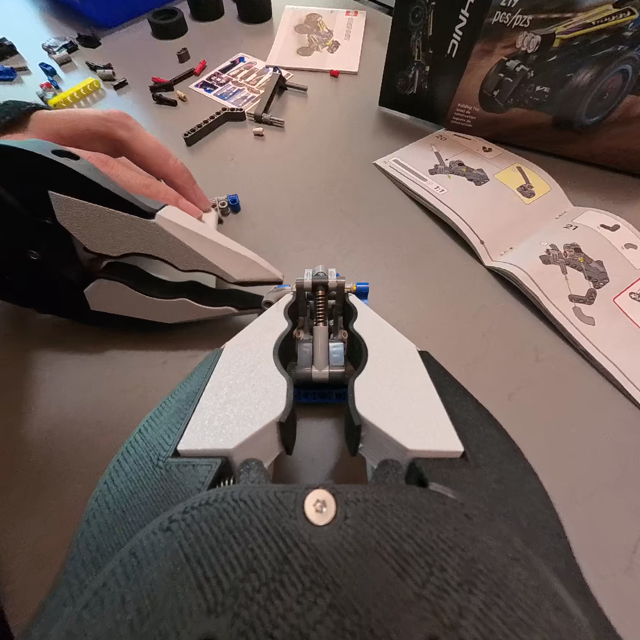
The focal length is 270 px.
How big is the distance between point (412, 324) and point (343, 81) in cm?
28.8

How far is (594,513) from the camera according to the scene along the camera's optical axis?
0.140 metres

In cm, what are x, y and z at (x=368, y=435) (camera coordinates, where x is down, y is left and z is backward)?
(3.0, -1.2, -6.9)

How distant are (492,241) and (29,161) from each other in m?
0.261

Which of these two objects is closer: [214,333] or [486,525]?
[486,525]

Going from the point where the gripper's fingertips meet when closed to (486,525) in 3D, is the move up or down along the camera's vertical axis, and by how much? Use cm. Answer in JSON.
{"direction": "down", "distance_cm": 5.1}

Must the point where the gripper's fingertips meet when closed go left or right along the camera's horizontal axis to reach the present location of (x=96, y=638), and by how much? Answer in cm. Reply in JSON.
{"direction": "left", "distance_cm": 3.0}

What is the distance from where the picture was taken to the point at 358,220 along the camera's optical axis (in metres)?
0.219

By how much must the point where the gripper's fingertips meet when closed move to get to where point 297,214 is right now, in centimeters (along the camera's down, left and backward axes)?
(-7.3, 1.8, -6.9)

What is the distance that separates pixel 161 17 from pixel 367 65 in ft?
0.855

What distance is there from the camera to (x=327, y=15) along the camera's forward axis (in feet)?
1.105

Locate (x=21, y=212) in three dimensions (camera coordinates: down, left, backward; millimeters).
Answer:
(-46, 127, -114)

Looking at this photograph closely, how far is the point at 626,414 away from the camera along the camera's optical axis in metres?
0.159

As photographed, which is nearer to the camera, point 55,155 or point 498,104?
point 55,155

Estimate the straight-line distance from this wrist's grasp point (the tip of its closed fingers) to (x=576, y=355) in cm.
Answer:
17.1

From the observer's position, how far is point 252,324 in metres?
0.106

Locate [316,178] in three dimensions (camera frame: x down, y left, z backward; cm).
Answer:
(-12.5, 0.3, -23.7)

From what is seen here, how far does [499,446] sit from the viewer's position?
0.210 ft

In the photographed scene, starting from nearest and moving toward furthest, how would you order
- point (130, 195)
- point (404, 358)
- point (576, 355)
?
point (404, 358)
point (130, 195)
point (576, 355)

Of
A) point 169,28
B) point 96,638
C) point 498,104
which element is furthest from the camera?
point 169,28

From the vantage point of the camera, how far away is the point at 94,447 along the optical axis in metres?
0.154

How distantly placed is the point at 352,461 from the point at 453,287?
13.6 centimetres

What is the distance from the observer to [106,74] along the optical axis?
28.7 cm

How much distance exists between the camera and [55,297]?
0.474 feet

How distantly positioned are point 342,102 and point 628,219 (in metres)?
0.275

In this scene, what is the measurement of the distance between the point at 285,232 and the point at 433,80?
0.187 m
